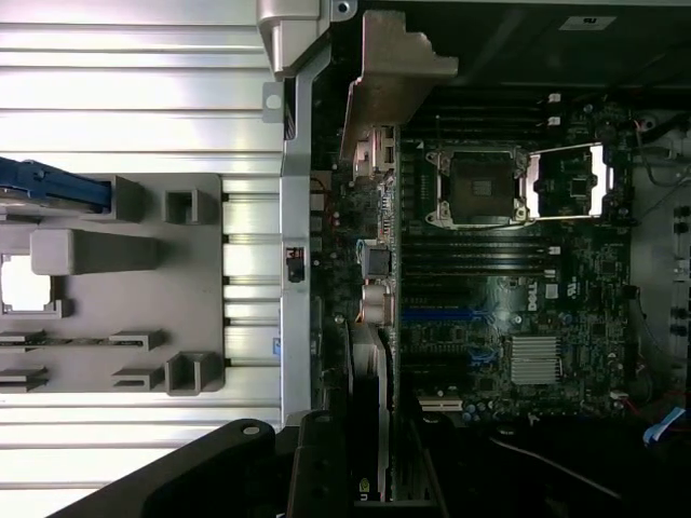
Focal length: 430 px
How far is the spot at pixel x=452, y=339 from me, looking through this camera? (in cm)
Close to 39.2 cm.

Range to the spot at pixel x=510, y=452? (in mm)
Its depth is about 96 mm.

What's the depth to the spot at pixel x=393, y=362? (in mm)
It's roughly 133 mm from the lens.

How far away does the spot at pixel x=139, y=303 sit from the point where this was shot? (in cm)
About 40.1 cm from the camera.

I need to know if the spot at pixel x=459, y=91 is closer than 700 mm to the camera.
yes

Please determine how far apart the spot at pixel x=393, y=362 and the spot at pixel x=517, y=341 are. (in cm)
Around 29.7 cm.

